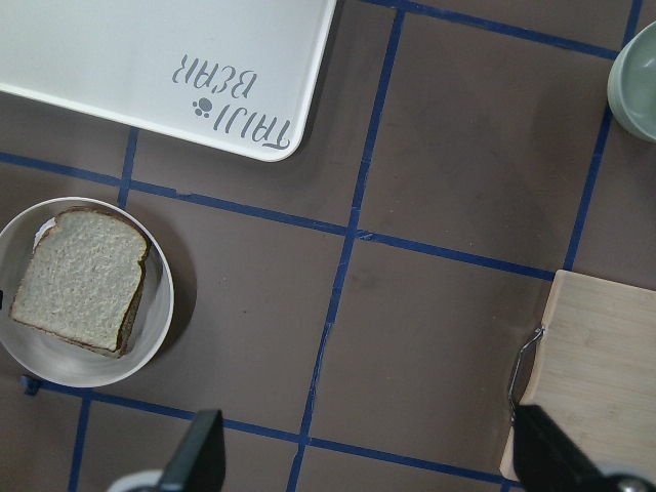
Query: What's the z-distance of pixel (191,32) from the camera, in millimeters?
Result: approx. 487 mm
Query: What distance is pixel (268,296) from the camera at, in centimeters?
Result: approx. 51.9 cm
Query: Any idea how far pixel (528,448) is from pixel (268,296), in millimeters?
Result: approx. 405 mm
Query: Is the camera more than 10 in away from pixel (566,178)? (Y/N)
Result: Y
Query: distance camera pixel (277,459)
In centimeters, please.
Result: approx. 53.8 cm
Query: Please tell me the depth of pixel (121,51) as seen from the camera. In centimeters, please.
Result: approx. 48.8 cm
